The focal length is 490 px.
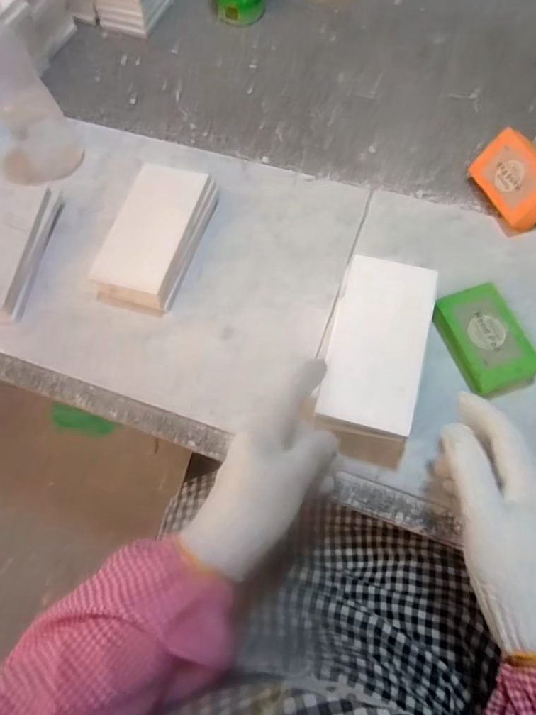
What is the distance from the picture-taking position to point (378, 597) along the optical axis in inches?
18.55

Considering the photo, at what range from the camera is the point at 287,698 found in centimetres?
28.7

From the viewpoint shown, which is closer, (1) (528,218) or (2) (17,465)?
(1) (528,218)

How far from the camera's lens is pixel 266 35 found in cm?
65.4

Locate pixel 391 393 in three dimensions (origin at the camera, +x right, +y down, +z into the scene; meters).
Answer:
(0.098, 0.026, 0.387)

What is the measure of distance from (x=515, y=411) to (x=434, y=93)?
417 millimetres

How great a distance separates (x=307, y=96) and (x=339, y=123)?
0.065 m

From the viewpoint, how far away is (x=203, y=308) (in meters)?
0.498

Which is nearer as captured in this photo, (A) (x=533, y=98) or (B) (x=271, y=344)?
(B) (x=271, y=344)

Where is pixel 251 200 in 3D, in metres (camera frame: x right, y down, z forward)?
(-0.018, -0.180, 0.540)

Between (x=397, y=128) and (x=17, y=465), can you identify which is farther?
(x=17, y=465)

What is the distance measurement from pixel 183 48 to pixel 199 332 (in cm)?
44.6

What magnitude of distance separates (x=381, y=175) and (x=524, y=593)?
43.7 cm

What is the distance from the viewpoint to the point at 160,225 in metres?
0.493

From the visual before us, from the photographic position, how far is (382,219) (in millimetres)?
518

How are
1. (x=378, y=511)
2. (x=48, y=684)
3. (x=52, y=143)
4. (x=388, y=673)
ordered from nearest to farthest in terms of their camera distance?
(x=48, y=684), (x=388, y=673), (x=378, y=511), (x=52, y=143)

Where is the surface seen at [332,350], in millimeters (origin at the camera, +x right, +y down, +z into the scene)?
(55, -8, 412)

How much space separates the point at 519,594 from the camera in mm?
298

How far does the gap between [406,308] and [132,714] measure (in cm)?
33.7

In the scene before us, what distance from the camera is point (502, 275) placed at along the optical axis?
1.592 feet

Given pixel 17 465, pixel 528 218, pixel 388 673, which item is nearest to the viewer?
pixel 388 673

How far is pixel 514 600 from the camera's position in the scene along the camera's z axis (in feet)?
0.979

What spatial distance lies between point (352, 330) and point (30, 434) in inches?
46.36
